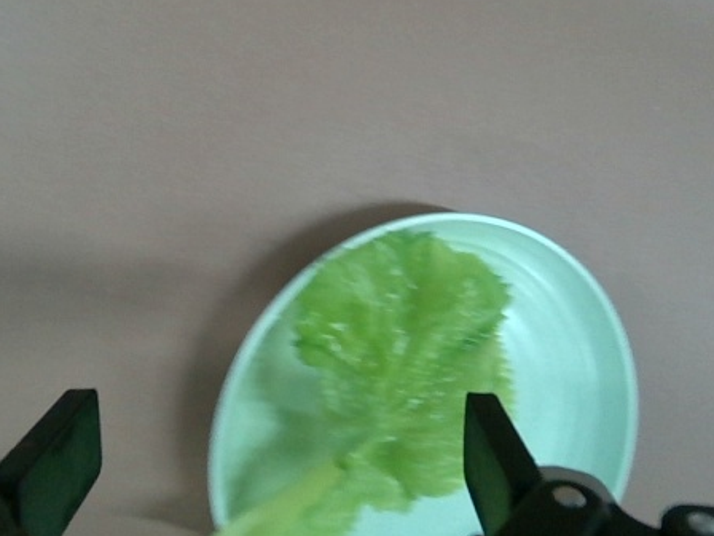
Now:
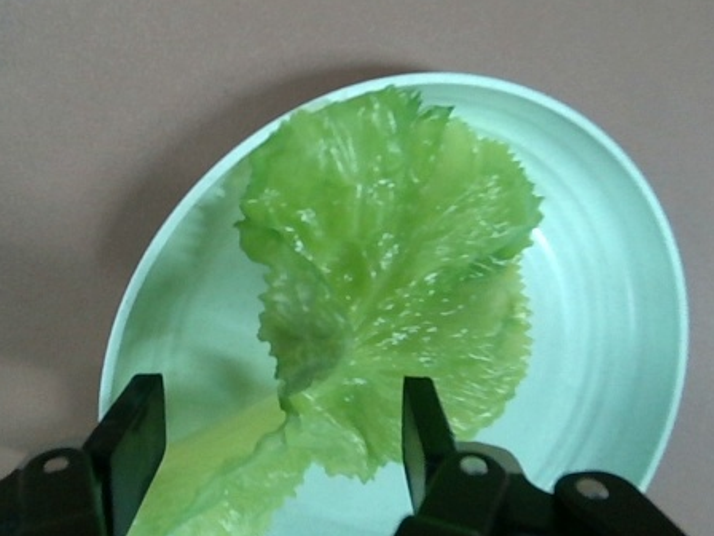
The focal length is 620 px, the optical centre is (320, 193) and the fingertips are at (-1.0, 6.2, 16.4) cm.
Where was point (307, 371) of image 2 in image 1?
[351, 437]
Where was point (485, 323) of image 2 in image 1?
[478, 383]
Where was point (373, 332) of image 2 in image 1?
[396, 401]
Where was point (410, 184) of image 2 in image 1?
[410, 291]
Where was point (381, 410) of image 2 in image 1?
[409, 458]
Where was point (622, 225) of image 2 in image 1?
[572, 298]
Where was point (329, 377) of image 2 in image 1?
[367, 439]
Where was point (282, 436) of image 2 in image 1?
[340, 486]
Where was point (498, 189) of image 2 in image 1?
[473, 287]
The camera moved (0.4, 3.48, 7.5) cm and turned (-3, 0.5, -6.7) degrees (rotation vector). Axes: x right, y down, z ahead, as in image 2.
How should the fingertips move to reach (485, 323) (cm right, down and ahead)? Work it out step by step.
Same point in image 1: (478, 383)
Lens distortion: small
Corrected for the turn = (478, 383) rotated by (3, -0.5, 6.7) degrees = (449, 364)
Disparity in y = 364 - 323 = 41 px
Pixels from centre = 364 - 193 = 171 px
Depth = (focal length · move down - pixels from centre · move ahead) / disparity = (620 · 3.48 - 171 · 7.5) / 41 = (2157.6 - 1282.5) / 41 = 875.1 / 41 = 21.3 cm
Right of the camera = (x - centre x) · depth / focal length = (485 - 320) · 21.3 / 620 = 5.7 cm
Down from the camera = (y - centre y) · depth / focal length = (323 - 193) · 21.3 / 620 = 4.5 cm
Offset = (right, down, depth) - fingertips = (5.7, 4.5, 21.3) - (-1.0, 6.2, 16.4) = (6.7, -1.7, 4.9) cm
Is that point where the fingertips would close? no
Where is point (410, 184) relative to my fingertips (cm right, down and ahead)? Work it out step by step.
Same point in image 1: (410, 291)
Lens distortion: small
Corrected for the turn = (410, 291) rotated by (3, -0.5, 6.7) degrees = (394, 267)
Disparity in y = 267 - 184 = 83 px
Pixels from centre = 267 - 193 = 74 px
Depth = (focal length · move down - pixels from centre · move ahead) / disparity = (620 · 3.48 - 74 · 7.5) / 83 = (2157.6 - 555) / 83 = 1602.6 / 83 = 19.3 cm
Right of the camera = (x - centre x) · depth / focal length = (410 - 320) · 19.3 / 620 = 2.8 cm
Down from the camera = (y - centre y) · depth / focal length = (184 - 193) · 19.3 / 620 = -0.3 cm
Offset = (right, down, depth) - fingertips = (2.8, -0.3, 19.3) - (-1.0, 6.2, 16.4) = (3.8, -6.5, 2.9) cm
Is that point where the fingertips would close? no
